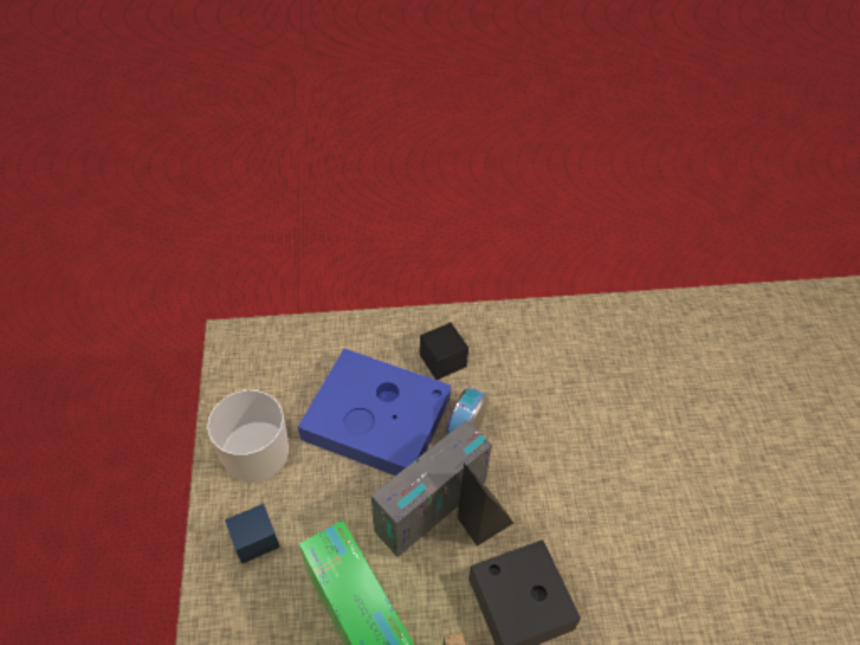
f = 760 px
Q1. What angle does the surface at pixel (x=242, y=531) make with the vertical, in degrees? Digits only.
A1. 90

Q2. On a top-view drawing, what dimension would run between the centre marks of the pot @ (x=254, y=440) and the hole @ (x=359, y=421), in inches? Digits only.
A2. 6

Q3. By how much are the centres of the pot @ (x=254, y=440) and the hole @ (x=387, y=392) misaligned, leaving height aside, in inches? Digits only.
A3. 8

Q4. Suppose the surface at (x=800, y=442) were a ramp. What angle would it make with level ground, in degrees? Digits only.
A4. 0

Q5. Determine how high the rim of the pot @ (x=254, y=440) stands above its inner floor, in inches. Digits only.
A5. 3

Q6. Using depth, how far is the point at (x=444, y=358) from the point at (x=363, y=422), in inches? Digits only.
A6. 6

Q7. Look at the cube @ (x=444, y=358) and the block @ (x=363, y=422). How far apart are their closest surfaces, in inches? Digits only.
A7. 1

